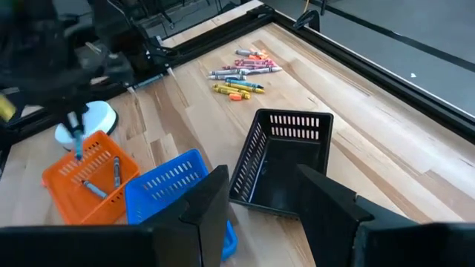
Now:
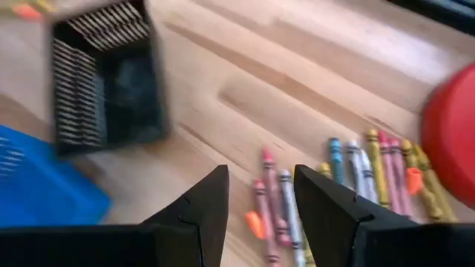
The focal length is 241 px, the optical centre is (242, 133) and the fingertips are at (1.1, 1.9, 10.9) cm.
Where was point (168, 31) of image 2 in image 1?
[332, 145]
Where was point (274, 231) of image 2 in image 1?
out of view
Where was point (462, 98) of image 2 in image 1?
out of view
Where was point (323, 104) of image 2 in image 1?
out of view
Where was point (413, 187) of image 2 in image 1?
out of view
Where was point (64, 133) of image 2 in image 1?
[236, 183]
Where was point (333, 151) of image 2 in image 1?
out of view
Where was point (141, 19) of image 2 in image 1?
[318, 130]
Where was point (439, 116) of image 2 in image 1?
out of view
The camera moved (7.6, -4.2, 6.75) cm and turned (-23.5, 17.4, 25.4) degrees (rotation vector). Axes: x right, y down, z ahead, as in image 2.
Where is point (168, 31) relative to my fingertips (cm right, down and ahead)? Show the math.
In image 1: (332, 145)
Lens distortion: small
Without the rotation = (332, 145) rotated by (23.5, -17.4, -25.4) degrees = (235, 21)
Shift in x = 235 - 168 = 67 px
Pixels from centre = 235 - 242 = -7 px
Depth = (focal length * move right - pixels from centre * move ahead) / shift = (241 * 7.6 - (-7) * 6.75) / 67 = (1831.6 - (-47.25)) / 67 = 1878.85 / 67 = 28.0 cm
Right of the camera = (x - centre x) * depth / focal length = (168 - 242) * 28.0 / 241 = -8.6 cm
Down from the camera = (y - centre y) * depth / focal length = (31 - 133) * 28.0 / 241 = -11.9 cm
Offset = (right, down, depth) - fingertips = (-8.6, -11.9, 28.0) - (1.1, 1.9, 10.9) = (-9.7, -13.8, 17.1) cm
Between the fingers? no
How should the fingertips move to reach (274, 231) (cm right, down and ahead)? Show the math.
In image 1: out of view, so can't triangulate
Estimated depth: about 22.7 cm
Right of the camera = (x - centre x) * depth / focal length = (274 - 242) * 22.7 / 241 = 3.0 cm
Down from the camera = (y - centre y) * depth / focal length = (231 - 133) * 22.7 / 241 = 9.2 cm
Offset = (right, down, depth) - fingertips = (3.0, 9.2, 22.7) - (1.1, 1.9, 10.9) = (1.9, 7.3, 11.8) cm
Between the fingers? no
